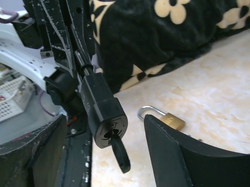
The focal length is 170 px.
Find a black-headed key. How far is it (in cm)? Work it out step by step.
Location: (120, 155)
Endpoints: (113, 134), (127, 171)
Size in pixels = sqrt((127 - 113)**2 + (171 - 134)**2) = 40 px
Physical size ~ 2.8 cm
Distance from the camera = focal length * physical size / size in pixels = 170 * 2.8 / 40 = 11.9 cm
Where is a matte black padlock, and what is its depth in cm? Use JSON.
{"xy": [104, 105], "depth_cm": 12.4}
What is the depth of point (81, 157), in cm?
39.9
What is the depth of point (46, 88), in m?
0.454
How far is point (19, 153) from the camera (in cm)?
7.1
